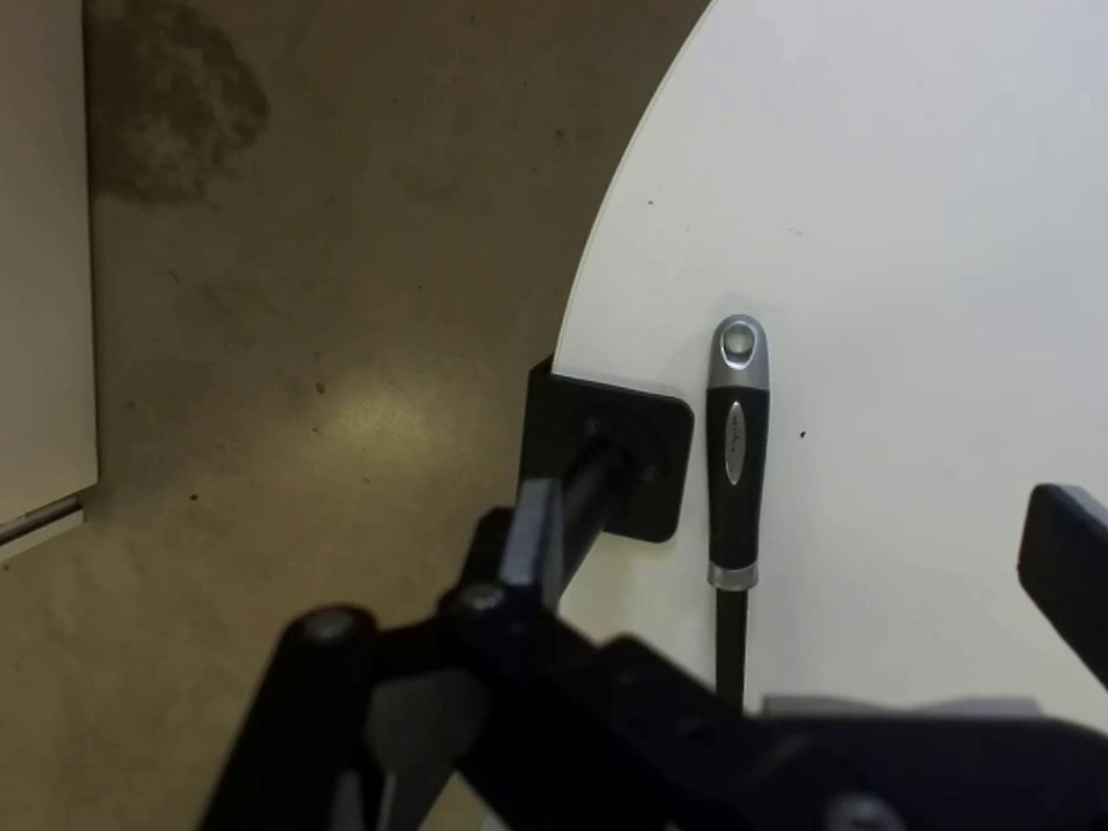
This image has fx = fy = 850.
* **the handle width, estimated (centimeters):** 2.6
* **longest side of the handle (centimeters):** 13.0
